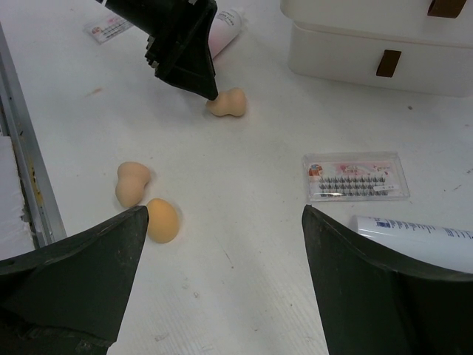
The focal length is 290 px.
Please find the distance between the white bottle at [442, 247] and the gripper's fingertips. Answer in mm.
approx. 243 mm

